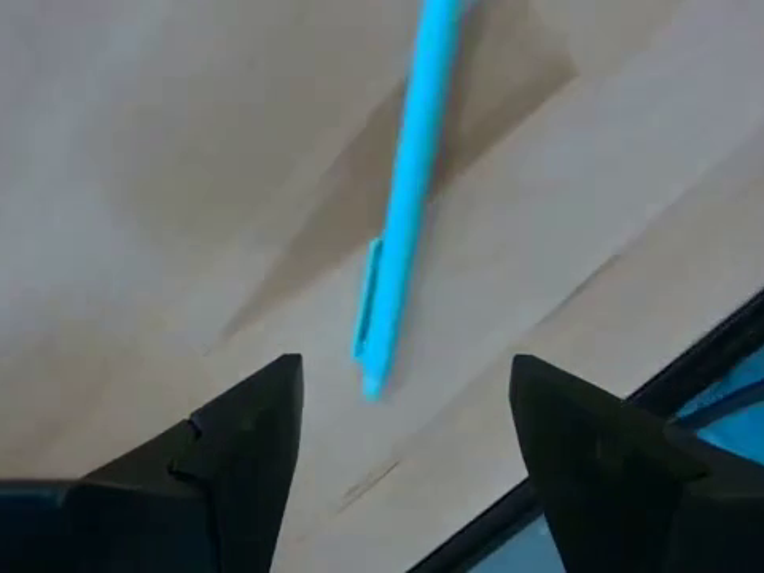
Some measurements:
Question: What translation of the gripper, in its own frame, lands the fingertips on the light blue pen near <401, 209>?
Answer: left: 2 millimetres; up: 28 millimetres; forward: 45 millimetres

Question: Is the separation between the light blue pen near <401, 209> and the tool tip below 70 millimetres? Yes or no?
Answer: yes

